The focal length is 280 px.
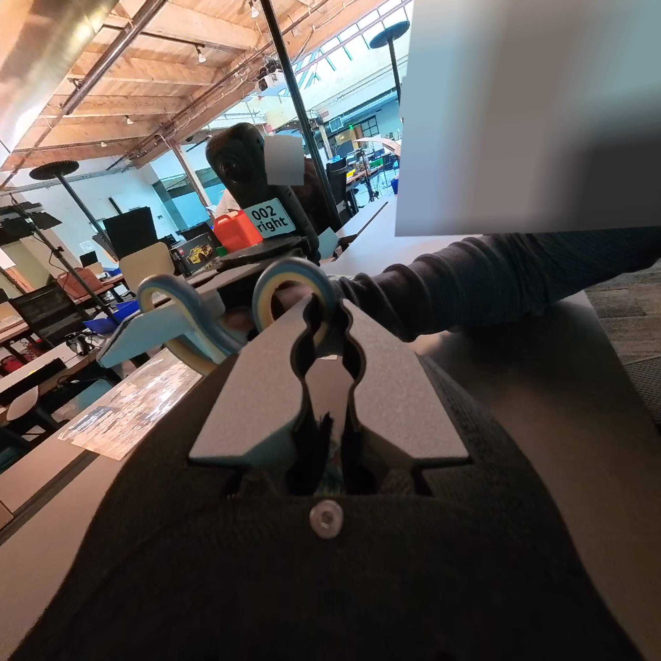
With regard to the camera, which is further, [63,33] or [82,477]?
[63,33]

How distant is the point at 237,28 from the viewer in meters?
4.587

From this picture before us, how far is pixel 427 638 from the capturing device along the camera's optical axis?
3.8 cm

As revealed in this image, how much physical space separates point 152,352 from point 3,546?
10.162 ft

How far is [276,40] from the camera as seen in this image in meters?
1.276

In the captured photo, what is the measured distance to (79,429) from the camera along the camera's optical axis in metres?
0.461

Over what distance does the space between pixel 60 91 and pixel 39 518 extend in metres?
6.385

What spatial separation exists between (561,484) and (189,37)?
5994 millimetres

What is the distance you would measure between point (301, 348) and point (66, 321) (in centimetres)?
424.8

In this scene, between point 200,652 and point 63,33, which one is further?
point 63,33

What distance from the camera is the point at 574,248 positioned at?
25.0 centimetres

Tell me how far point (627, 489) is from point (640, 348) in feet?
4.877

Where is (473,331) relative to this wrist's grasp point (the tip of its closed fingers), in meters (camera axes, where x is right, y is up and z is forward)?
(0.171, -0.016, 0.181)

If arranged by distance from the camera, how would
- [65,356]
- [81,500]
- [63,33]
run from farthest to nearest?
[63,33]
[65,356]
[81,500]

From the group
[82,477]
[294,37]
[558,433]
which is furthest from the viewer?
[294,37]

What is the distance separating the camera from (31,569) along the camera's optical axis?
264 mm

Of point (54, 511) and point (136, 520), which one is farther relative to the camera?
point (54, 511)

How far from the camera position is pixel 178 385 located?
18.50 inches

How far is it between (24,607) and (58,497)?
12.9 centimetres

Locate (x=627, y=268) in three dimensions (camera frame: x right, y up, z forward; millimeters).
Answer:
(269, 56, 251)

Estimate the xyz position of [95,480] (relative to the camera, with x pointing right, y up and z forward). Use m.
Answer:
(-0.288, -0.184, 0.340)

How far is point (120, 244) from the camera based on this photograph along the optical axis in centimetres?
157.6

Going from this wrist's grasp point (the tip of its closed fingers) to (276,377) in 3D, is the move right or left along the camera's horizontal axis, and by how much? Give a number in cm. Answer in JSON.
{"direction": "left", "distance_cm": 1.7}

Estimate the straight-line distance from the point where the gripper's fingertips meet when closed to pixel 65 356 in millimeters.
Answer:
2013

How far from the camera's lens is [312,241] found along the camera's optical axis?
25.0 centimetres

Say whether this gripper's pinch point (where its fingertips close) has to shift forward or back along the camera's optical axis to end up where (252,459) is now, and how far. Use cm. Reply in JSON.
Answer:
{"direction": "back", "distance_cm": 8.8}

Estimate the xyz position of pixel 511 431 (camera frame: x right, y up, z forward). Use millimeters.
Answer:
(141, -79, 217)
